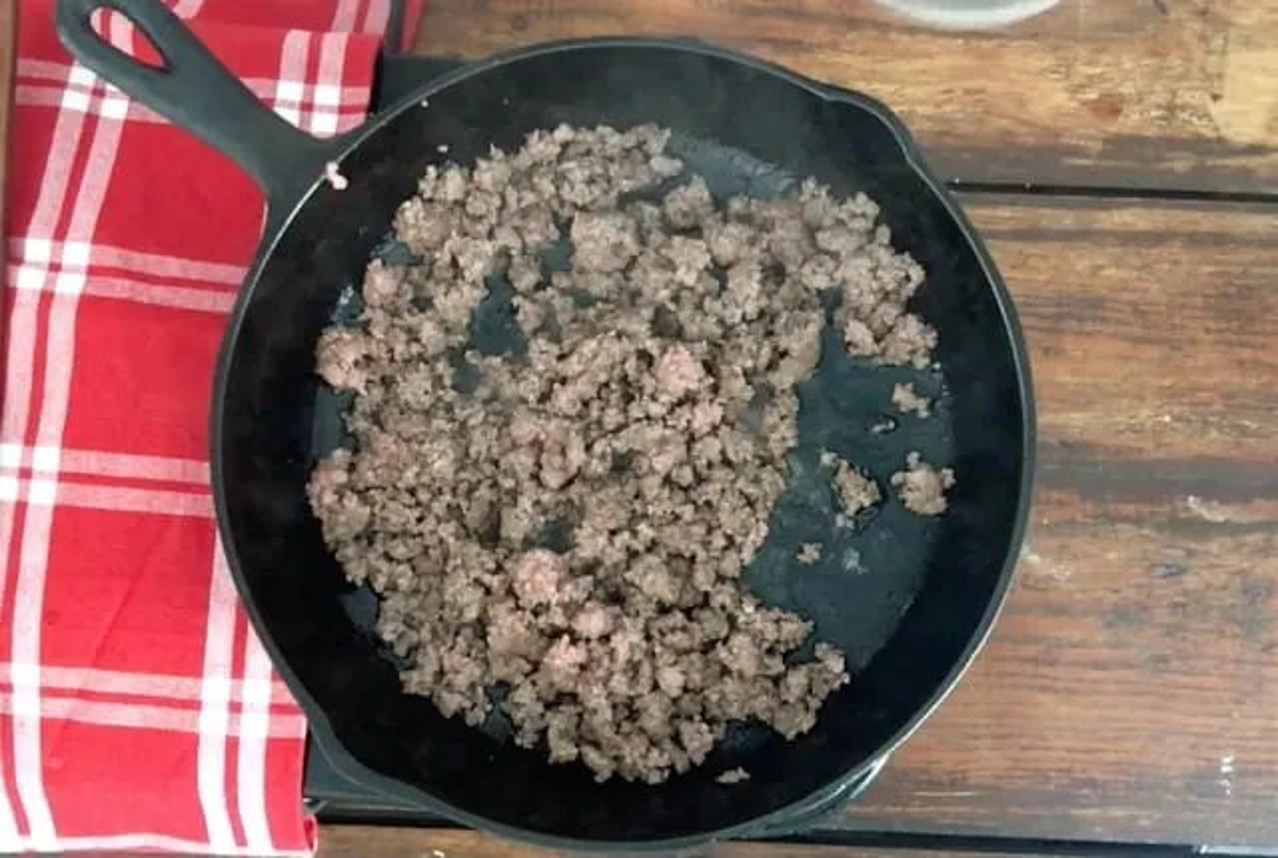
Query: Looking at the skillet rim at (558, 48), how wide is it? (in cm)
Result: 26.0cm
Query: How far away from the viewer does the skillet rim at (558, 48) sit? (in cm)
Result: 78.0cm
